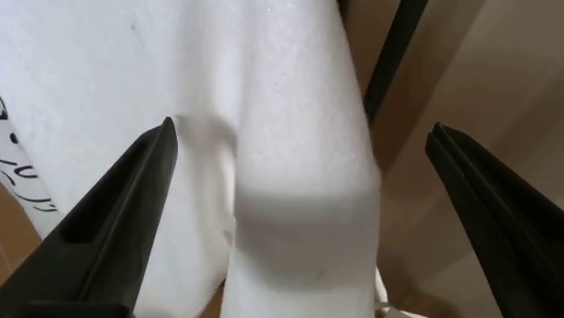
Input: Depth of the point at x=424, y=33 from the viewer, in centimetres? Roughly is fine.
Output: 53 centimetres
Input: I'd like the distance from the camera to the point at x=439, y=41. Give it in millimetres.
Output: 518 millimetres
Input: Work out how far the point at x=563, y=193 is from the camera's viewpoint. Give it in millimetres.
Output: 538 millimetres
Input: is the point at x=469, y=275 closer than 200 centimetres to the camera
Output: yes
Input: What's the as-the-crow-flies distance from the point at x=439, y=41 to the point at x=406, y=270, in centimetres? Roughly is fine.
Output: 74 centimetres
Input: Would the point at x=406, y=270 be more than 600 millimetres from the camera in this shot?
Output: yes
